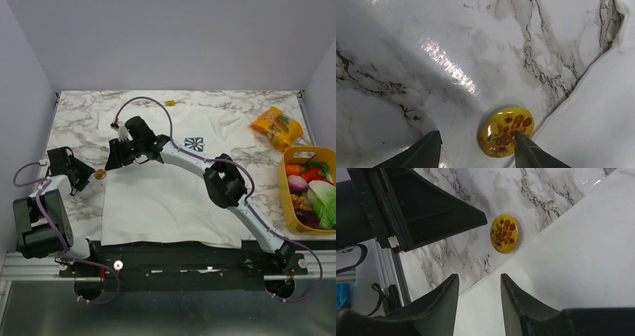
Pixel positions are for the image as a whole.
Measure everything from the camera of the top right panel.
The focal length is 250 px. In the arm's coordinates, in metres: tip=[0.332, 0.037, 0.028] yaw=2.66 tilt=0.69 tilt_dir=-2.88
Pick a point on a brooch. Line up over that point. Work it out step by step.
Brooch: pixel (506, 130)
Spot straight below the gripper: (464, 126)
Gap right in the picture ≈ 0.029 m
Gap up in the picture ≈ -0.008 m
Picture right, in the arm's axes = (cos(yaw), sin(yaw)) = (cos(2.66), sin(2.66)) = (-0.886, 0.463)
Picture up, in the arm's axes = (-sin(yaw), cos(yaw)) = (-0.463, -0.886)
Move = gap right × picture right + gap up × picture up = 0.029 × (-0.886, 0.463) + (-0.008) × (-0.463, -0.886) = (-0.022, 0.021) m
Goal = tip + move = (0.332, 0.037) + (-0.022, 0.021) = (0.310, 0.058) m
Length of the move = √((-0.022)² + 0.021²) = 0.030 m
Lined up before the move (within 0.02 m)? 0.030 ≥ 0.02, so no
